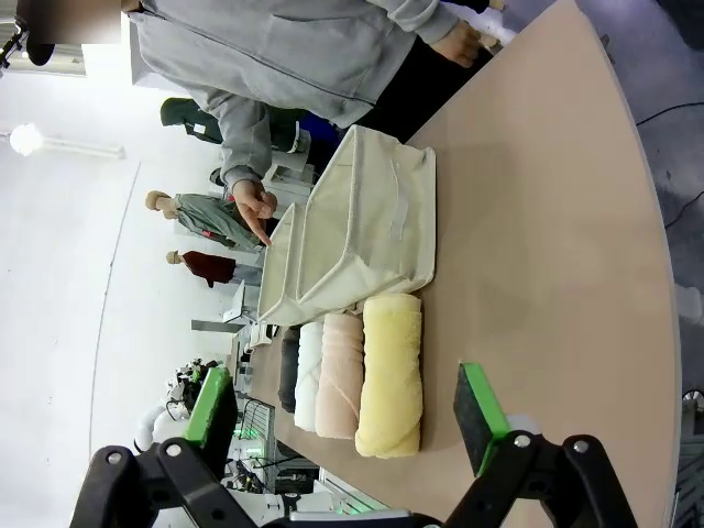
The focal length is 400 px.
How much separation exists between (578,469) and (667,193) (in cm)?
120.9

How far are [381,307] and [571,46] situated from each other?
399mm

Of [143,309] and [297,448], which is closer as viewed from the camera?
[297,448]

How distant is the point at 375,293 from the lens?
1.906 feet

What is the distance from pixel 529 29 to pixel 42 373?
17.014ft

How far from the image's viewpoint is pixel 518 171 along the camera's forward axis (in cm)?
40.8

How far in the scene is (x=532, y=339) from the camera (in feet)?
1.148

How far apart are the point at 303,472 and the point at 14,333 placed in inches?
156.59

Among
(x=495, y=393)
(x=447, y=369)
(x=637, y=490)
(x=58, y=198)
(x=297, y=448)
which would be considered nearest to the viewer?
(x=637, y=490)

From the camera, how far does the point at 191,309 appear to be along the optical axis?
471.4 cm

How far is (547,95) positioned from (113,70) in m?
4.008

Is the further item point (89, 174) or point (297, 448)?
point (89, 174)

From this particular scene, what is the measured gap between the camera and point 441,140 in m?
0.579

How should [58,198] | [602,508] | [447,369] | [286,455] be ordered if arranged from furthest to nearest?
[58,198] → [286,455] → [447,369] → [602,508]

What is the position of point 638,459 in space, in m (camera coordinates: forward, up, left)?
(0.216, -0.137, -0.209)

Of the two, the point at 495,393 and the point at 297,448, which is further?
the point at 297,448

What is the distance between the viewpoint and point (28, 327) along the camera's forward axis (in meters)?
3.638

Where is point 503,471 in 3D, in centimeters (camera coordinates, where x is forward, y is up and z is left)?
(8.2, -4.7, -3.5)

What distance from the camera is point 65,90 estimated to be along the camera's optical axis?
144.72 inches

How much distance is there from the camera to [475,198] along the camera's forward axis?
47.4cm

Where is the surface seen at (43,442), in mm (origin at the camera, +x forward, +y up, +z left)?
(3275, -1954, 3533)

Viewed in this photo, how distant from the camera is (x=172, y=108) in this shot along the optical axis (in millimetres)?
2201

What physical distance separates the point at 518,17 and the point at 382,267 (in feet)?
5.346
